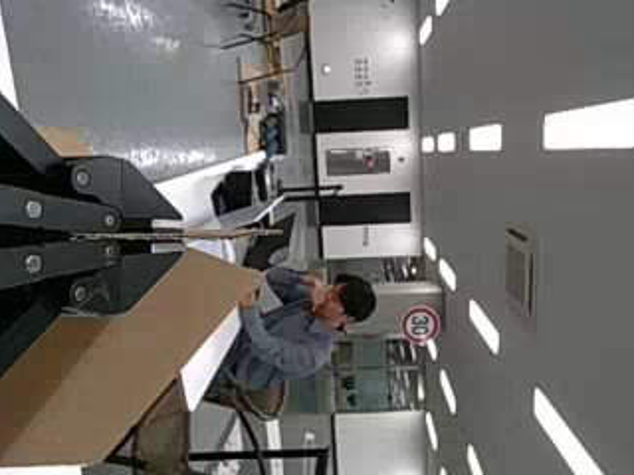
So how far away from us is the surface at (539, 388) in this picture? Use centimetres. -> 371 cm
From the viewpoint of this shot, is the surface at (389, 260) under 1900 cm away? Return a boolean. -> True
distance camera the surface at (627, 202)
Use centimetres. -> 234 cm
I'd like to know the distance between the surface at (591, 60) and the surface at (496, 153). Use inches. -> 77 in
